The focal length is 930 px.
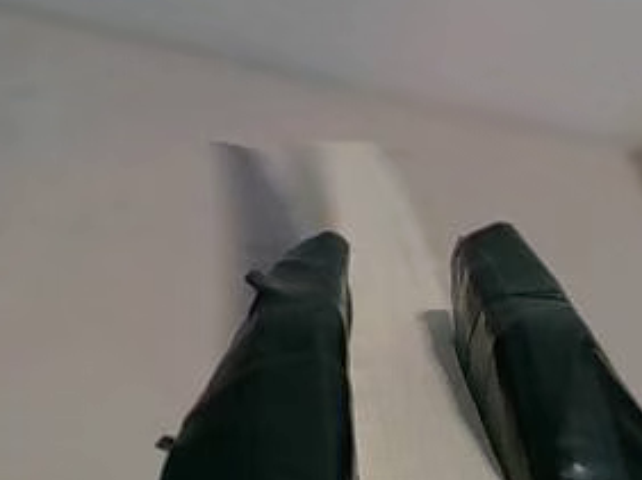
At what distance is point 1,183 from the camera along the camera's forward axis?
2.778 ft

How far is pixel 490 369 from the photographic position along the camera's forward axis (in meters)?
0.08

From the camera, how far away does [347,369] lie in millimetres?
85

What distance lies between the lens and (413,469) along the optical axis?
7.4 cm

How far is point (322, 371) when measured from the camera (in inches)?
3.20

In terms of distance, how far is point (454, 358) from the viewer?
9.1 cm
